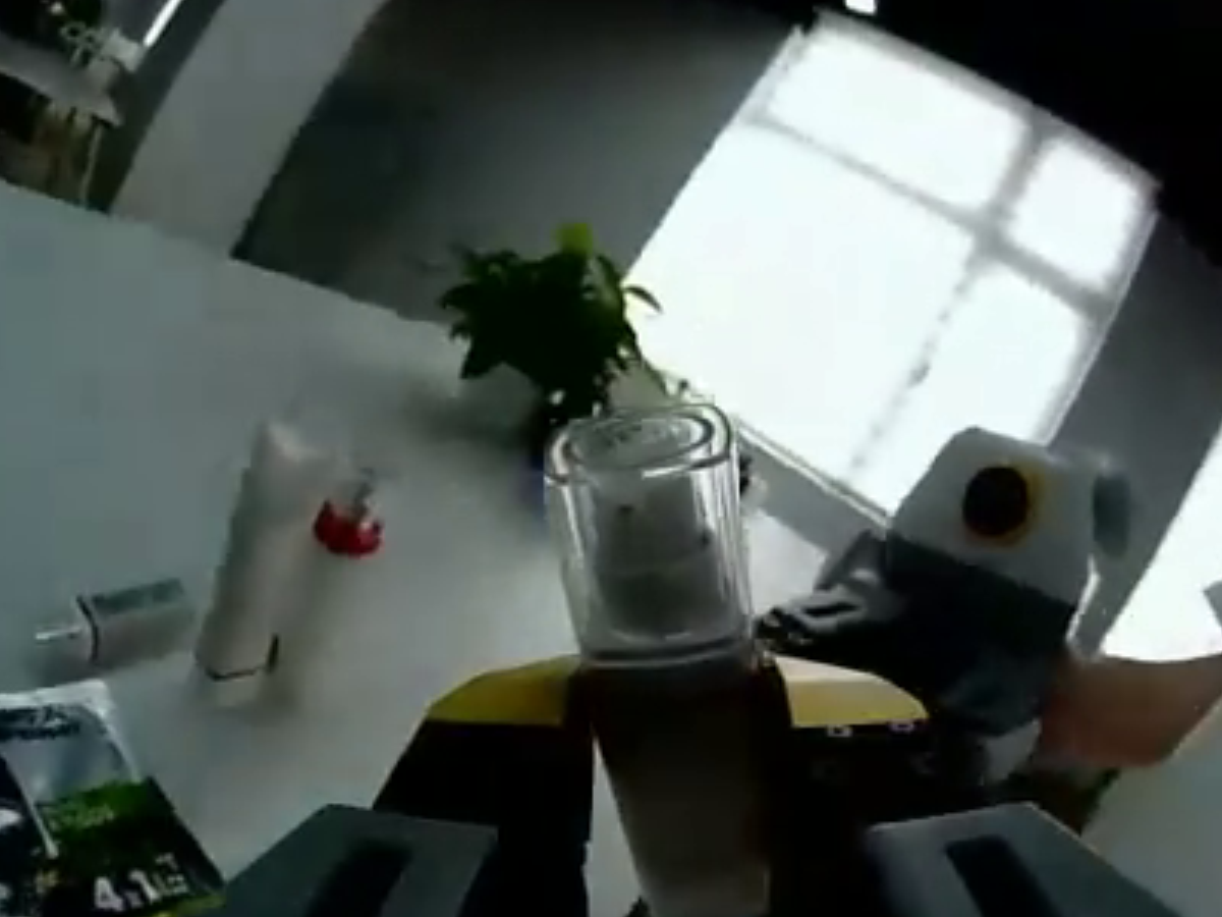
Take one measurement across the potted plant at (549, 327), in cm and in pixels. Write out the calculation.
True size ≈ 33.9 cm
Edges: (474, 249), (609, 390)
Apparent size = √((609 − 474)² + (390 − 249)²) = 195 px
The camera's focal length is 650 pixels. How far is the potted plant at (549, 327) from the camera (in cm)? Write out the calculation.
Depth = focal length × true size ÷ apparent size = 650 × 33.9 ÷ 195 = 113.0 cm
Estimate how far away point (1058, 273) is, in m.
2.076
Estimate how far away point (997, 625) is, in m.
0.186
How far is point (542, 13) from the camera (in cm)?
282.9
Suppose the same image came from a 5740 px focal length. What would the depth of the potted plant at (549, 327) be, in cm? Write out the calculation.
Depth = focal length × true size ÷ apparent size = 5740 × 33.9 ÷ 195 = 997.9 cm
